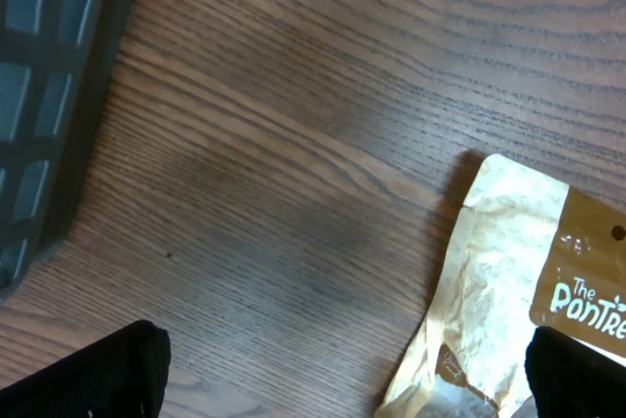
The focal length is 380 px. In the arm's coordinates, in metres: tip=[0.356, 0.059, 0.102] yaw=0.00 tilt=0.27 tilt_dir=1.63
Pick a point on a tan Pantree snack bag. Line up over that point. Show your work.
Tan Pantree snack bag: at (557, 262)
Going straight down, the gripper lands at: (345, 234)
Offset right in the image ≈ 0.098 m
Offset up in the image ≈ -0.003 m
Image right, in the arm's axes = (cos(yaw), sin(yaw)) = (cos(0.00), sin(0.00)) = (1.000, 0.000)
Image up, in the arm's axes = (-sin(yaw), cos(yaw)) = (0.000, 1.000)
Move = offset right × image right + offset up × image up = 0.098 × (1.000, 0.000) + (-0.003) × (0.000, 1.000) = (0.098, -0.003) m
Goal = tip + move = (0.356, 0.059) + (0.098, -0.003) = (0.454, 0.056) m
Distance to move = √(0.098² + (-0.003)²) = 0.098 m
Lined up to begin with (within 0.02 m)? 0.098 ≥ 0.02, so no
